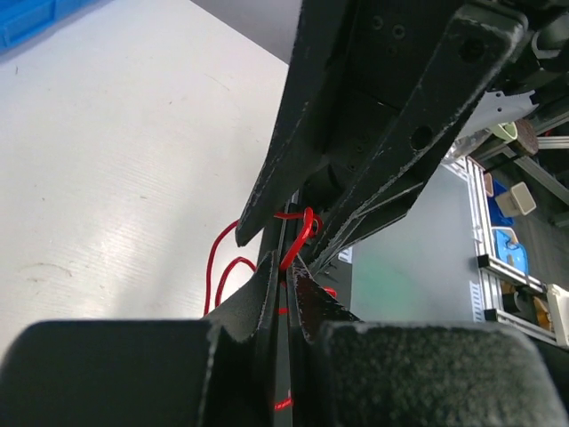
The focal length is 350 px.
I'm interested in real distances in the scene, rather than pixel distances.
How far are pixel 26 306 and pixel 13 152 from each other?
0.533 feet

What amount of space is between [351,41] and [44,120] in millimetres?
389

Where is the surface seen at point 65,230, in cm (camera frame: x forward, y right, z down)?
(36.6, -23.5, 1.2)

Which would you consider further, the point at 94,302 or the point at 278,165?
the point at 94,302

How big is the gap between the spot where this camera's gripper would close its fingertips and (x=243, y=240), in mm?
32

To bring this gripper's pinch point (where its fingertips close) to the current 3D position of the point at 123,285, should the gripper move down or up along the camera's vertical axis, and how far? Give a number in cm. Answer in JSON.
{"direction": "down", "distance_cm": 5.5}

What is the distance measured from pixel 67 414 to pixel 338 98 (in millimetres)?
167

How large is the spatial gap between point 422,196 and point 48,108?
685 mm

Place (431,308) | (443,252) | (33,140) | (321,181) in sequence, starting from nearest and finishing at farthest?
(33,140)
(321,181)
(431,308)
(443,252)

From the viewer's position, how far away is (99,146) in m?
0.416

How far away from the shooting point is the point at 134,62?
0.482m

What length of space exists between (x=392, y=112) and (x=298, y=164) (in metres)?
0.051

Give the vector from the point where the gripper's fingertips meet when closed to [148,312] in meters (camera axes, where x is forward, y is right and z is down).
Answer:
(0.235, -0.151, 0.086)

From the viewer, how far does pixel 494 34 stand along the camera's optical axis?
109 mm

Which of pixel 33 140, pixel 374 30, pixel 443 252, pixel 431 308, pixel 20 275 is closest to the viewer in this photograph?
pixel 374 30

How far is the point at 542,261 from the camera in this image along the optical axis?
2957 mm

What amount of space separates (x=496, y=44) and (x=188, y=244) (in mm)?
388

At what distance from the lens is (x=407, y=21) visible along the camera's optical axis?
13.4 cm

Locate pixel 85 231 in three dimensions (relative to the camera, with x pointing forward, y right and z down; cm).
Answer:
(37.7, -21.9, 1.4)

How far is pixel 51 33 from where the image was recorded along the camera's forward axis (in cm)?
43.0

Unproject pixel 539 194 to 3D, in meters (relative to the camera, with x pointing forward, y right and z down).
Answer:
(3.408, 2.491, -0.244)

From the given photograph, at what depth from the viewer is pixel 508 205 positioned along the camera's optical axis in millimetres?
2651

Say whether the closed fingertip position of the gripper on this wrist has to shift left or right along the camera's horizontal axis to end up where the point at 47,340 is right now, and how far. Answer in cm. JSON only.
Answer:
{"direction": "left", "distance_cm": 2.1}

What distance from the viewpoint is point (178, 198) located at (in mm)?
450

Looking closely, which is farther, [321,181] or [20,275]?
[321,181]

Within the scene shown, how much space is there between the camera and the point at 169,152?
46.6cm

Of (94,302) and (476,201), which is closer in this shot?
(94,302)
